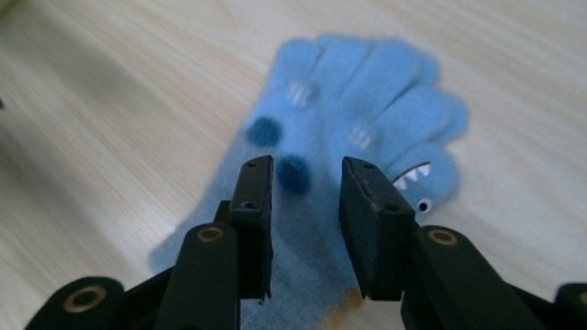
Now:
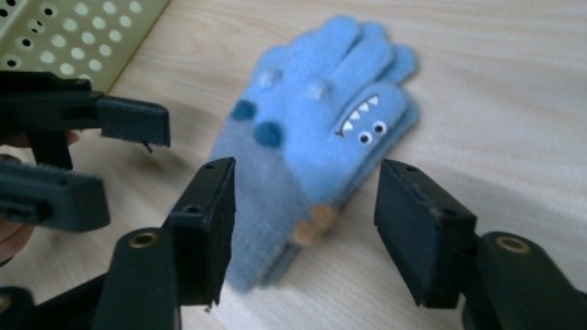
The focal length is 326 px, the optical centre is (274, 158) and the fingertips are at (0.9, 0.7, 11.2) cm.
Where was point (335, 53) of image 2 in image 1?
[389, 90]
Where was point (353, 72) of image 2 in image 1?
[406, 124]
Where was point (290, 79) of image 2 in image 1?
[330, 105]
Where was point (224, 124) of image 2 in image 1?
[241, 146]
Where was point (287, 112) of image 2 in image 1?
[325, 151]
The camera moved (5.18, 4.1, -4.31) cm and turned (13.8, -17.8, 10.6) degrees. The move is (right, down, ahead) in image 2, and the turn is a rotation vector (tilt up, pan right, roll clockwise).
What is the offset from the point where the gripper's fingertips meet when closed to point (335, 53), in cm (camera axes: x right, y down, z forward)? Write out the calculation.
Match in image 1: (389, 90)
Lens distortion: small
Corrected for the turn = (389, 90) rotated by (-13.8, 17.8, -10.6) degrees = (505, 132)
Shift in x = 505 − 335 = 170 px
Pixels from centre = 505 − 274 = 231 px
Depth = (focal length × move right − pixels from centre × move ahead) / shift = (326 × 5.18 − 231 × (-4.31)) / 170 = (1688.68 − (-995.61)) / 170 = 2684.29 / 170 = 15.8 cm
Right of the camera = (x − centre x) × depth / focal length = (335 − 274) × 15.8 / 326 = 3.0 cm
Down from the camera = (y − centre y) × depth / focal length = (53 − 158) × 15.8 / 326 = -5.1 cm
Offset = (right, down, depth) − fingertips = (3.0, -5.1, 15.8) − (0.9, 0.7, 11.2) = (2.1, -5.8, 4.6) cm
Between the fingers? no
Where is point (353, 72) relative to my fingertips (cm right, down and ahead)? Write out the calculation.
Match in image 1: (406, 124)
Lens distortion: small
Corrected for the turn = (406, 124) rotated by (-13.8, 17.8, -10.6) degrees = (541, 165)
Shift in x = 541 − 353 = 188 px
Pixels from centre = 541 − 274 = 267 px
Depth = (focal length × move right − pixels from centre × move ahead) / shift = (326 × 5.18 − 267 × (-4.31)) / 188 = (1688.68 − (-1150.77)) / 188 = 2839.45 / 188 = 15.1 cm
Right of the camera = (x − centre x) × depth / focal length = (353 − 274) × 15.1 / 326 = 3.7 cm
Down from the camera = (y − centre y) × depth / focal length = (72 − 158) × 15.1 / 326 = -4.0 cm
Offset = (right, down, depth) − fingertips = (3.7, -4.0, 15.1) − (0.9, 0.7, 11.2) = (2.8, -4.7, 3.9) cm
Between the fingers? no
